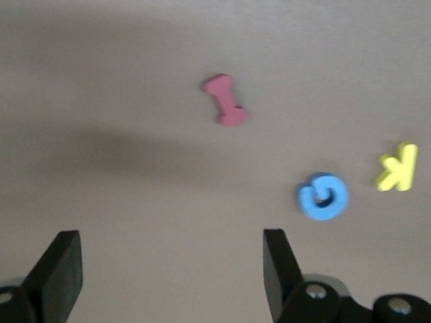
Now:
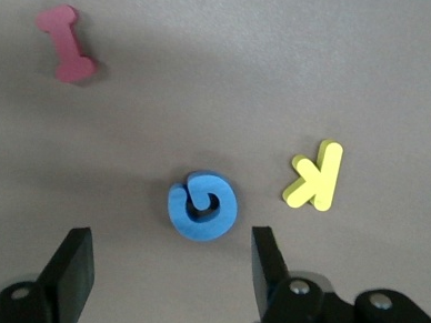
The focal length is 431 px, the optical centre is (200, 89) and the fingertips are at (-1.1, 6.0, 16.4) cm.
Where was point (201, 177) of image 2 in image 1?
[320, 177]
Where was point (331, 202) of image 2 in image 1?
[411, 184]
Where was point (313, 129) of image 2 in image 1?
[393, 135]
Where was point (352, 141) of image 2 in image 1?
[422, 140]
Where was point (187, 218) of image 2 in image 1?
[314, 206]
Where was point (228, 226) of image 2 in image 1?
[342, 208]
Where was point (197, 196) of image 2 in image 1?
[319, 190]
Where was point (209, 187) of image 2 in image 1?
[326, 183]
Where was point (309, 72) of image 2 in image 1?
[387, 95]
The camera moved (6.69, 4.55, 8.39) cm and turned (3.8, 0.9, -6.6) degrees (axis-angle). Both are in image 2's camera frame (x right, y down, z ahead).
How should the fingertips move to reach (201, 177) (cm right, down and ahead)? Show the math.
Same point in image 1: (320, 177)
Lens distortion: small
With the camera's turn undone = (320, 177) rotated by (-3.8, -0.9, 6.6) degrees = (302, 220)
Disparity in x = 302 − 201 = 101 px
Pixels from centre = 302 − 200 = 102 px
Depth = (focal length × move right − pixels from centre × move ahead) ÷ disparity = (431 × 6.69 − 102 × 8.39) ÷ 101 = (2883.39 − 855.78) ÷ 101 = 2027.61 ÷ 101 = 20.1 cm
Right of the camera = (x − centre x) × depth ÷ focal length = (201 − 200) × 20.1 ÷ 431 = 0.0 cm
Down from the camera = (y − centre y) × depth ÷ focal length = (177 − 89) × 20.1 ÷ 431 = 4.1 cm
From the fingertips = (right, down, depth) − fingertips = (0.0, 4.1, 20.1) − (-1.1, 6.0, 16.4) = (1.1, -1.9, 3.7) cm
Is that point where the fingertips would close? no
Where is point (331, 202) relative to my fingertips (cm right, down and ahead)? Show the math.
Same point in image 1: (411, 184)
Lens distortion: small
With the camera's turn undone = (411, 184) rotated by (-3.8, -0.9, 6.6) degrees = (392, 237)
Disparity in x = 392 − 331 = 61 px
Pixels from centre = 392 − 200 = 192 px
Depth = (focal length × move right − pixels from centre × move ahead) ÷ disparity = (431 × 6.69 − 192 × 8.39) ÷ 61 = (2883.39 − 1610.88) ÷ 61 = 1272.51 ÷ 61 = 20.9 cm
Right of the camera = (x − centre x) × depth ÷ focal length = (331 − 200) × 20.9 ÷ 431 = 6.4 cm
Down from the camera = (y − centre y) × depth ÷ focal length = (202 − 89) × 20.9 ÷ 431 = 5.5 cm
From the fingertips = (right, down, depth) − fingertips = (6.4, 5.5, 20.9) − (-1.1, 6.0, 16.4) = (7.5, -0.5, 4.5) cm
Is that point where the fingertips would close? no
